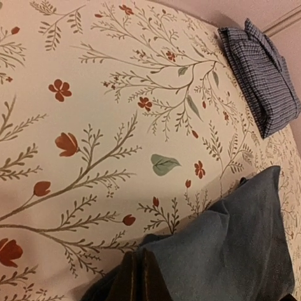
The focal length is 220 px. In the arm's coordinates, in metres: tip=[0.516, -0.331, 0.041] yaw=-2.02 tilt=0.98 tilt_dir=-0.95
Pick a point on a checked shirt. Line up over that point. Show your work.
Checked shirt: pixel (261, 76)
Spot straight below the gripper: (101, 251)
Gap right in the image: about 0.251 m
Gap up in the image: about 0.243 m
Image right, in the arm's axes = (cos(yaw), sin(yaw)) = (cos(-2.02), sin(-2.02)) = (-0.434, -0.901)
Image up, in the arm's axes = (-sin(yaw), cos(yaw)) = (0.901, -0.434)
Move = gap right * image right + gap up * image up = 0.251 * (-0.434, -0.901) + 0.243 * (0.901, -0.434) = (0.110, -0.332) m
New position = tip + move = (0.516, -0.331) + (0.110, -0.332) = (0.626, -0.663) m
Distance to move = sqrt(0.110^2 + (-0.332)^2) = 0.350 m
Already lined up (within 0.02 m)? 0.350 >= 0.02, so no
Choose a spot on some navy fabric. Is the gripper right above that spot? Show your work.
Navy fabric: pixel (235, 248)
Spot straight below the gripper: (101, 251)
Gap right in the image: about 0.125 m
Gap up in the image: about -0.008 m
Image right, in the arm's axes = (cos(yaw), sin(yaw)) = (cos(-2.02), sin(-2.02)) = (-0.434, -0.901)
Image up, in the arm's axes = (-sin(yaw), cos(yaw)) = (0.901, -0.434)
Move = gap right * image right + gap up * image up = 0.125 * (-0.434, -0.901) + (-0.008) * (0.901, -0.434) = (-0.061, -0.109) m
New position = tip + move = (0.516, -0.331) + (-0.061, -0.109) = (0.455, -0.440) m
Distance to move = sqrt((-0.061)^2 + (-0.109)^2) = 0.125 m
Lined up (within 0.02 m)? 0.125 >= 0.02, so no
